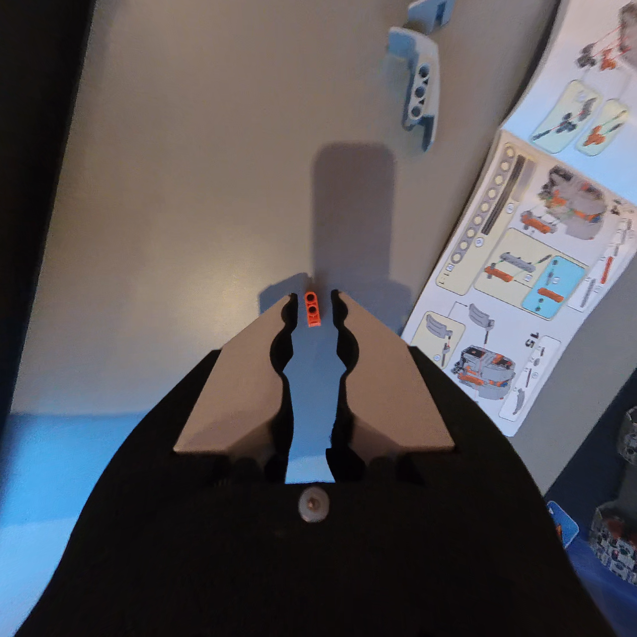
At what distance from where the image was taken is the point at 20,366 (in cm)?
16.4

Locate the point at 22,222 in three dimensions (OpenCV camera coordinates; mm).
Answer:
(-150, -49, 136)

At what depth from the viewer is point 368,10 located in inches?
5.54

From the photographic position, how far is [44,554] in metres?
0.197

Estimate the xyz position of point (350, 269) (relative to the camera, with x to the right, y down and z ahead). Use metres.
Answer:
(0.021, -0.032, 0.172)

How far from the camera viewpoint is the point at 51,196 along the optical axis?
0.471 feet

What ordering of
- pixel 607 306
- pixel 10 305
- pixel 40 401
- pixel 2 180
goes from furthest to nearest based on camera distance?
pixel 607 306, pixel 40 401, pixel 10 305, pixel 2 180

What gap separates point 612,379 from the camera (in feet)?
0.704

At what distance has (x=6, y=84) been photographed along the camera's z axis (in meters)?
0.118

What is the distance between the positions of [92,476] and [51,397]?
63mm

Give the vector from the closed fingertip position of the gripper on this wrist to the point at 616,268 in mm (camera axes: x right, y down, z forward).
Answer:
(206, -21, 30)

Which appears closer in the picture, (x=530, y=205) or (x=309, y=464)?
(x=530, y=205)

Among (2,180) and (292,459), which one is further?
(292,459)

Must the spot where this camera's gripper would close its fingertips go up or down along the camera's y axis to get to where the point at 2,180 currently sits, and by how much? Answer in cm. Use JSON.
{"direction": "up", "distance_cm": 5.2}

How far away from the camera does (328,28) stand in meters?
0.140

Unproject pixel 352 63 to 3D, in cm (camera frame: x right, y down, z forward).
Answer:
(1.8, -13.9, 14.5)

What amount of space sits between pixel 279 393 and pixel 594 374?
0.267 metres

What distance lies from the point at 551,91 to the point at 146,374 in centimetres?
28.8

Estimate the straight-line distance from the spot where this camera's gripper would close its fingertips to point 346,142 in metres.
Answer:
0.090

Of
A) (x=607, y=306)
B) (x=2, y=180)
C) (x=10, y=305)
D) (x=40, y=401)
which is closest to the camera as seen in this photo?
(x=2, y=180)

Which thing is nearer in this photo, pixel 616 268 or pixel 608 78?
pixel 608 78

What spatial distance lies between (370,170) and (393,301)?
0.082 meters

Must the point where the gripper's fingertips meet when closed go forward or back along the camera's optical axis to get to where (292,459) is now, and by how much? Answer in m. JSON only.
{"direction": "forward", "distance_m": 0.048}

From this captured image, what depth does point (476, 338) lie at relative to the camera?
19.1cm

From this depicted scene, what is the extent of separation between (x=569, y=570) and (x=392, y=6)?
0.751ft

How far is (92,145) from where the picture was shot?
14.1cm

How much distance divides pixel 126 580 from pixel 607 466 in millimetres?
309
